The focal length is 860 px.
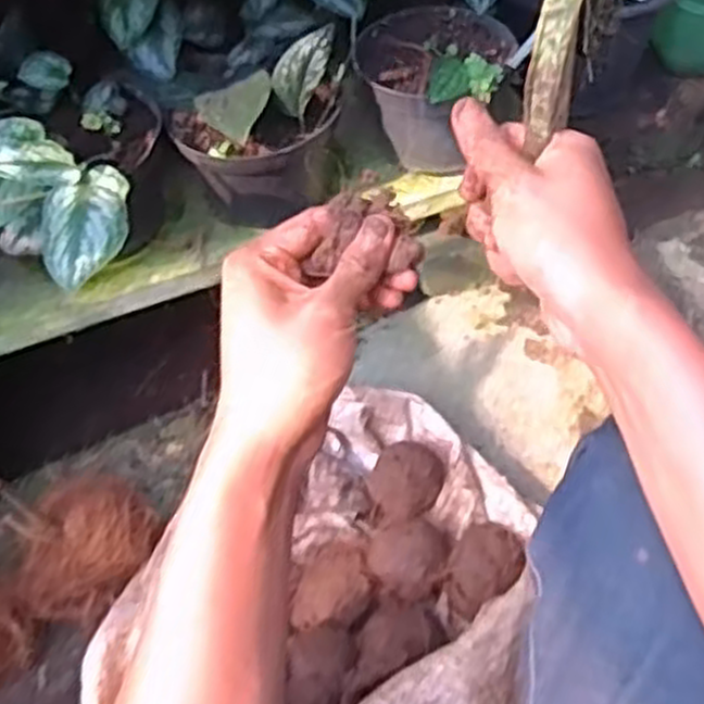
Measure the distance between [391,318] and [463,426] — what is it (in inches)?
6.80

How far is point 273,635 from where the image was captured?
1.447 ft

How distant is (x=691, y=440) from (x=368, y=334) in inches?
28.19

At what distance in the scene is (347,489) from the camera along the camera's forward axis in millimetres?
917

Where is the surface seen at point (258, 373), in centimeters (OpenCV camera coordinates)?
(-4.1, 0.7, 43.9)

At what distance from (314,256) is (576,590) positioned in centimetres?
20.9

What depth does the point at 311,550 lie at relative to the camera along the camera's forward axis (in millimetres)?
886

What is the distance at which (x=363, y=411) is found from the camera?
2.983 ft

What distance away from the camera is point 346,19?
0.911 m

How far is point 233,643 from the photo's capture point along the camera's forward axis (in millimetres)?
424

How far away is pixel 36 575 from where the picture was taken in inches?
33.57

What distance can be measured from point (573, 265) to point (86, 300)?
2.144 ft

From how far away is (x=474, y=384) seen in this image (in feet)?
3.284

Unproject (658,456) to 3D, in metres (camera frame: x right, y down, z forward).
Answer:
(0.133, 0.045, 0.368)

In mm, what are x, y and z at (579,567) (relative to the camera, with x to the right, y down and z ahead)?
(112, 101, 427)

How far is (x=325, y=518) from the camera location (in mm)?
892
